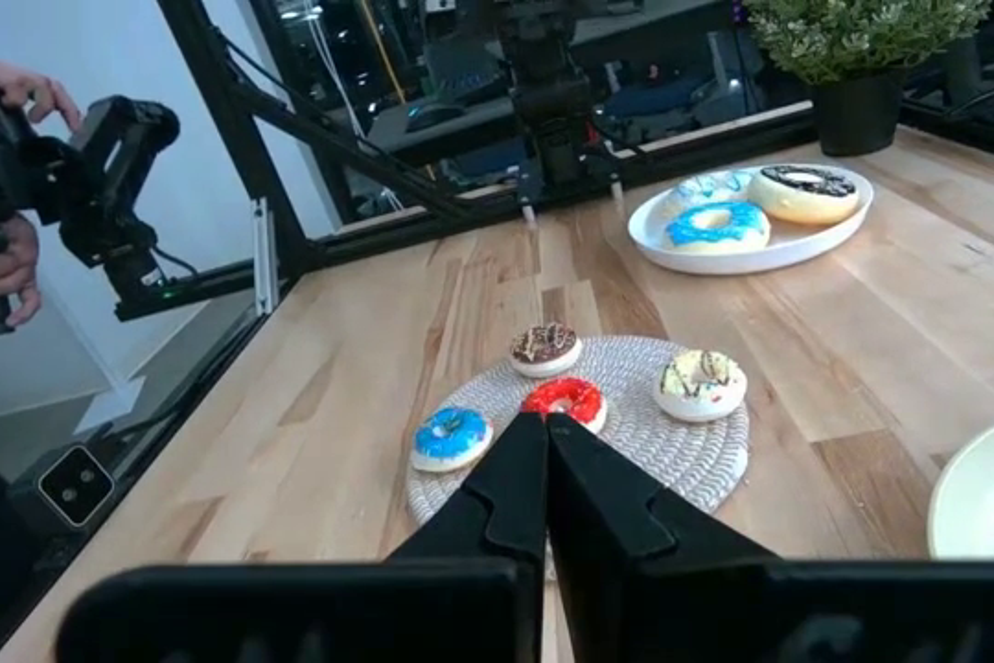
Taking the blue donut at pixel <746, 218> as reference, the red donut at pixel <569, 395> appears on the left side in the photo.
For the red donut at pixel <569, 395> versus the white plate at pixel <799, 242> in the camera frame, the vertical direction is down.
In this photo, the way the red donut at pixel <569, 395> must go, left or right, to reach the white plate at pixel <799, 242> is right.
In image terms, the vertical direction the red donut at pixel <569, 395> must move to reach the blue donut at pixel <746, 218> is up.
